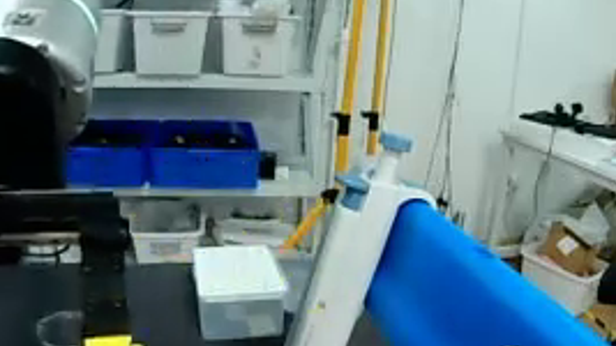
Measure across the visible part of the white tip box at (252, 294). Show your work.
True span: about 10.2 cm
Endpoints: (197, 294), (284, 294)
Span in pixels = 284 - 197 = 87 px
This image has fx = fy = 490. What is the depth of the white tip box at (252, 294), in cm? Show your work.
Distance from the camera = focal length * true span / span in pixels = 490 * 10.2 / 87 = 57.4 cm
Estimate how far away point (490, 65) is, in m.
2.604
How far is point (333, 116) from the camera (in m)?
1.734
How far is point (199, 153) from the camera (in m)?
1.728
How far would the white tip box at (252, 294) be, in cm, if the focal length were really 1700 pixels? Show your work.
Distance from the camera = focal length * true span / span in pixels = 1700 * 10.2 / 87 = 199.3 cm
